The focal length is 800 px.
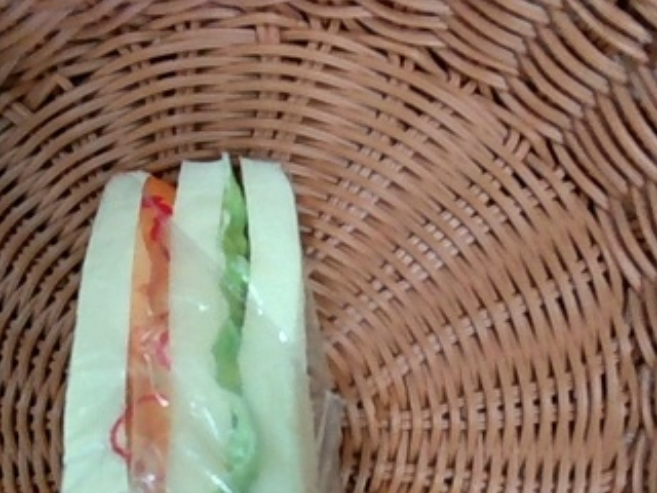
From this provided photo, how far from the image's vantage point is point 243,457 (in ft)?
0.465

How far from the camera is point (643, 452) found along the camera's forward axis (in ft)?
0.701

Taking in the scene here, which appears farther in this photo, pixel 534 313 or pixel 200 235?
pixel 534 313

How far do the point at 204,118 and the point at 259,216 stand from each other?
4.6 cm

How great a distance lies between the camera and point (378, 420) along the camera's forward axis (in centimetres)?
21.7

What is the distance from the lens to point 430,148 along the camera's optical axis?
0.694ft

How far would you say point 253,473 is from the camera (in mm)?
142

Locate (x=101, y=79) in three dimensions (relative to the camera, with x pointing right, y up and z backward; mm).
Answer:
(-60, 44, -213)

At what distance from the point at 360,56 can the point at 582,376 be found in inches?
4.01

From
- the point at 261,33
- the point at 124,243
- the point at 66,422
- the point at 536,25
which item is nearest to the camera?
the point at 66,422

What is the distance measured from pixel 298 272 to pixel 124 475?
0.060 metres

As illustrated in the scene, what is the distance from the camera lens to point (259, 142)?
21.2 centimetres

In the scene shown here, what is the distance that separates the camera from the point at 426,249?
213mm

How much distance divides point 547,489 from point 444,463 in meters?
0.029

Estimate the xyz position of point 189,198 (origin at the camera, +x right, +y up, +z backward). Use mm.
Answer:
(-31, 10, -178)

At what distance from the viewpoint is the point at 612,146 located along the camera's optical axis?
19.5 cm

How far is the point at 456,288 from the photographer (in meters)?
0.213

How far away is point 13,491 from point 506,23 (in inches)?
7.12

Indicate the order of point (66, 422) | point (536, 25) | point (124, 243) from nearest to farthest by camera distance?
point (66, 422) < point (124, 243) < point (536, 25)

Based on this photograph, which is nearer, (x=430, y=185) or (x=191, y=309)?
(x=191, y=309)

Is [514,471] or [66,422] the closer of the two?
[66,422]

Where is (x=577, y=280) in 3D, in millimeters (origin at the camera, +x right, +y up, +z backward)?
(65, -9, -211)

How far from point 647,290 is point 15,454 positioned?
0.178 metres
